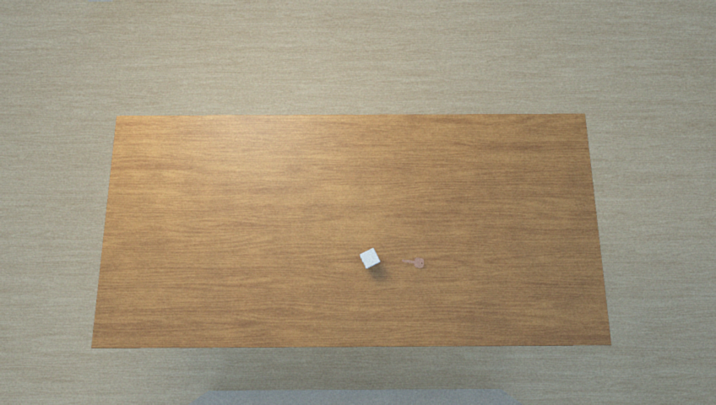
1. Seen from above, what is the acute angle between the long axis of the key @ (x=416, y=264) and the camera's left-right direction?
9°
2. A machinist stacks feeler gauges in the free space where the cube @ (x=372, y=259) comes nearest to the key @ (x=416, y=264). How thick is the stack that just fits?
0.06 m
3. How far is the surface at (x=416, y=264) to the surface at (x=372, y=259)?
0.12 m
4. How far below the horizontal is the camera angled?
79°
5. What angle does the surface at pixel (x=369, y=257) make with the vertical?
90°
